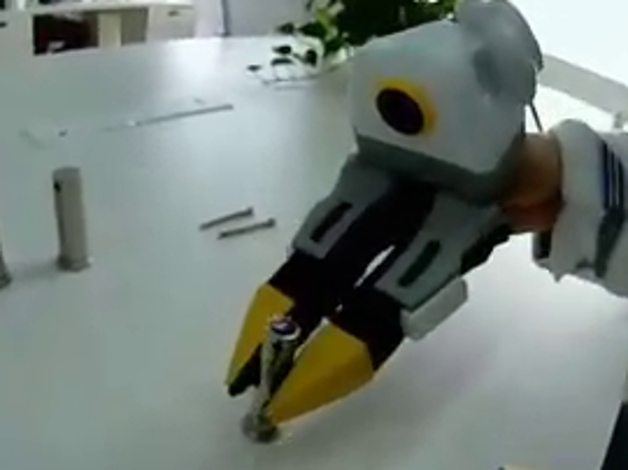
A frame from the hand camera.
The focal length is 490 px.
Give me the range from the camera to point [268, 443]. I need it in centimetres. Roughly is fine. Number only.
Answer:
21
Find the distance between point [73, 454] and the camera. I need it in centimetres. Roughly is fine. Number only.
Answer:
18
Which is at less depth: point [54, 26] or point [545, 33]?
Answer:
point [545, 33]
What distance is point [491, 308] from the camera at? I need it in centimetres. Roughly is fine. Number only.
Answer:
34
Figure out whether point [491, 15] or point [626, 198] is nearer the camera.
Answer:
point [491, 15]
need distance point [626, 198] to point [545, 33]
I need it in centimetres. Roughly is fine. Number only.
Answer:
244
